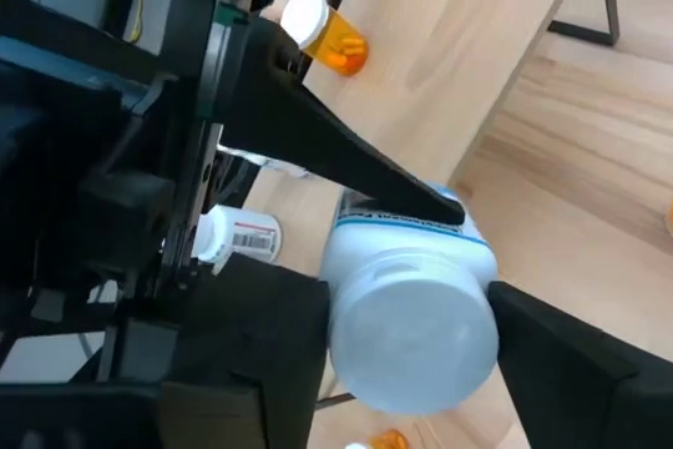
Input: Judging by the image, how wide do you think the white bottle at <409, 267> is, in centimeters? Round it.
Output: 3
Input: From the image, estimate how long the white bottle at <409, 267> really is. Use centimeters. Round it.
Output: 5
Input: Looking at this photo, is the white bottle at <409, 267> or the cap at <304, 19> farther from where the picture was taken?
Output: cap
